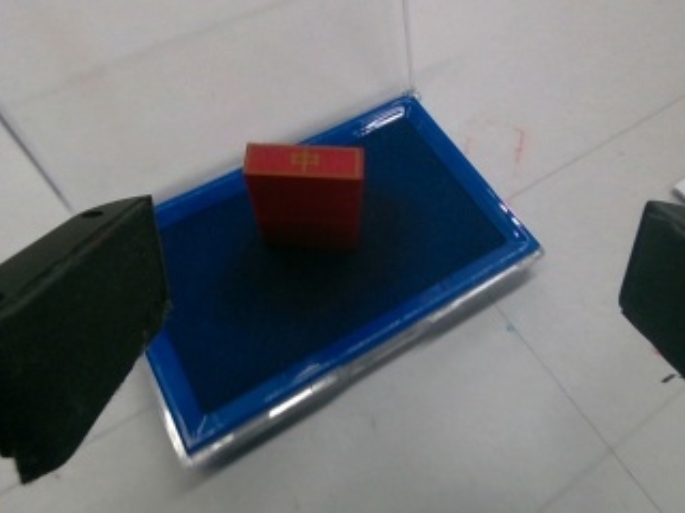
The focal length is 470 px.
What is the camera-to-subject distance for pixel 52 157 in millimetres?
198

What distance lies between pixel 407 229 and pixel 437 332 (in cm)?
3.8

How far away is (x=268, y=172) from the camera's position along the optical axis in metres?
0.127

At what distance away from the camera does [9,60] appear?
0.728ft

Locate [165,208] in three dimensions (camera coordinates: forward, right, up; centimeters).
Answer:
(16.6, -6.2, 1.7)

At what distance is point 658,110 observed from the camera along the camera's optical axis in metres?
0.211

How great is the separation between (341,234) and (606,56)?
17.9cm

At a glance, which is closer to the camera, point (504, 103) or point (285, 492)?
point (285, 492)

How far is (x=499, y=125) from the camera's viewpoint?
0.207 metres

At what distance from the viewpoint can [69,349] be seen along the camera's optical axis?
0.065m

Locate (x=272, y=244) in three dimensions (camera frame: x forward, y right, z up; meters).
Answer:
(0.162, -0.024, 0.004)

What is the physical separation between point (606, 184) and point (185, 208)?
6.75 inches

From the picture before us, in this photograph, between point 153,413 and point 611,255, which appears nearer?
point 153,413

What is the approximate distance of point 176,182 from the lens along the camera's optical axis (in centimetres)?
19.3

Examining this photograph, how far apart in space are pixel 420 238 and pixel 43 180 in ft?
0.505

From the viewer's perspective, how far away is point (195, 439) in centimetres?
13.6

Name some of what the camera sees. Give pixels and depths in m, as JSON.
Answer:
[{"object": "red block", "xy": [305, 195], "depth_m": 0.135}]

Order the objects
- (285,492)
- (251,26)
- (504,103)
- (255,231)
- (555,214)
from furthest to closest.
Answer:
1. (251,26)
2. (504,103)
3. (555,214)
4. (255,231)
5. (285,492)
